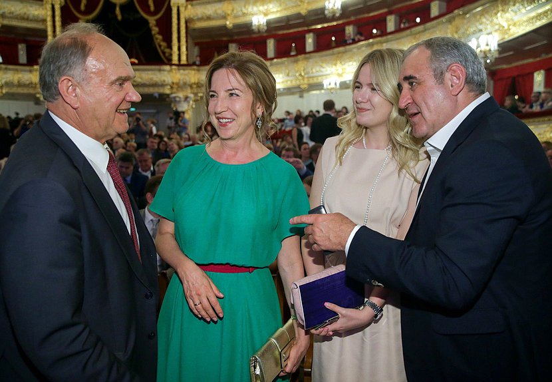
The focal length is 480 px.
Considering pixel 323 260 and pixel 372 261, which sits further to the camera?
pixel 323 260

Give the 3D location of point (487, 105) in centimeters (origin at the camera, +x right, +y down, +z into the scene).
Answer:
(70, -28, 159)

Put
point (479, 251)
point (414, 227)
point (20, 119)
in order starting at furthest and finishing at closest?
point (20, 119) → point (414, 227) → point (479, 251)

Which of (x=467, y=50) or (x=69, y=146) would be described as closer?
(x=69, y=146)

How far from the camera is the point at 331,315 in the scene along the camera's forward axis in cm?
179

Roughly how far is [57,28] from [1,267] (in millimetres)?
19303

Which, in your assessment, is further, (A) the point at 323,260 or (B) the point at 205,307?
(A) the point at 323,260

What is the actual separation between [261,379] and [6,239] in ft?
3.14

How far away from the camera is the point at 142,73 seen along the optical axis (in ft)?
56.9

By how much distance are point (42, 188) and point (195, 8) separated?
1901 centimetres

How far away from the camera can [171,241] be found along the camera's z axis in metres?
2.06

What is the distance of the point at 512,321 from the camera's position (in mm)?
1461

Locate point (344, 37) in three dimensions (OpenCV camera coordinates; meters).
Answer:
(2.46, -5.49, 17.16)

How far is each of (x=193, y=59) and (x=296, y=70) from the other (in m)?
5.40

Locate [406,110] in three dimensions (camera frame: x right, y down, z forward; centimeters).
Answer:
(49, -31, 182)

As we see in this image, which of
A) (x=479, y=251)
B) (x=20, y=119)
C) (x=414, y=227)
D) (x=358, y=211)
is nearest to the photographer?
(x=479, y=251)

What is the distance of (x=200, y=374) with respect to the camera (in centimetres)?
193

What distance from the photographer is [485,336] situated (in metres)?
1.49

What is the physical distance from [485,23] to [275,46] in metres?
10.4

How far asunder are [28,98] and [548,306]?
62.1 feet

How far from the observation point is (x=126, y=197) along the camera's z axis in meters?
1.66

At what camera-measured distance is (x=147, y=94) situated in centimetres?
1795

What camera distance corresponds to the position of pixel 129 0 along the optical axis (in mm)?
19078
